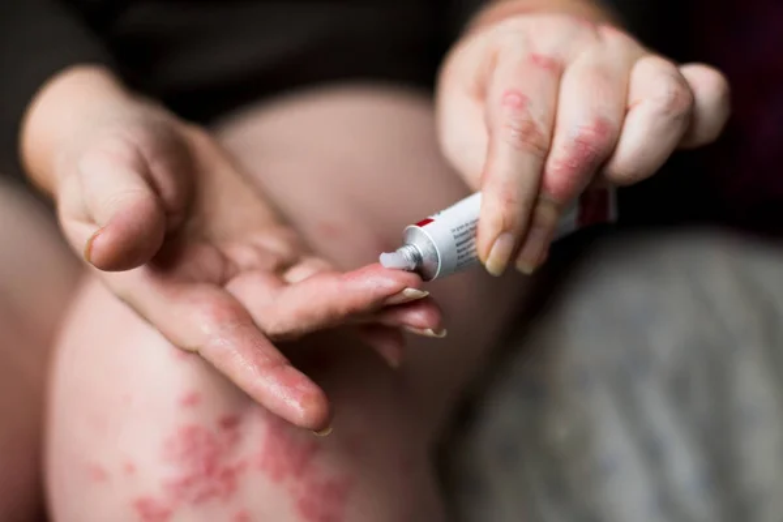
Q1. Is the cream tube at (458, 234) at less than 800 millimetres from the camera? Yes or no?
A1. yes

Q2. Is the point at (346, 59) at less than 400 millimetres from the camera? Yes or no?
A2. no

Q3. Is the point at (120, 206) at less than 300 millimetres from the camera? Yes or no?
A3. no

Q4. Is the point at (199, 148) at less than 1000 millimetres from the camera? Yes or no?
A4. yes

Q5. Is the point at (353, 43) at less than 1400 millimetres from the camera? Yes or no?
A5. yes

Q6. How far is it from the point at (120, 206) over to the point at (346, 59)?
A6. About 28.6 centimetres, straight-line.

